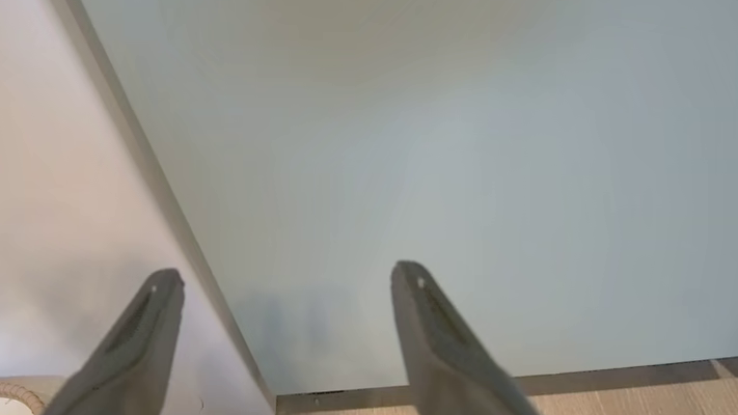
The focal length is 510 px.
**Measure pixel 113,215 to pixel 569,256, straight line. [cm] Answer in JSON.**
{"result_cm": 26.9}

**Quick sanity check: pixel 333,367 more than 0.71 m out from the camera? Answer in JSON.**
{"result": false}

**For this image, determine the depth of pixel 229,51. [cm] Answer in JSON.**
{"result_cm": 20.6}

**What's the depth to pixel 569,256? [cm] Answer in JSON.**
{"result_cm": 32.4}

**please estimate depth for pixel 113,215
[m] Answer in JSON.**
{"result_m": 0.265}

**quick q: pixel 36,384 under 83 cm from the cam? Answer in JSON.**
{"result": true}

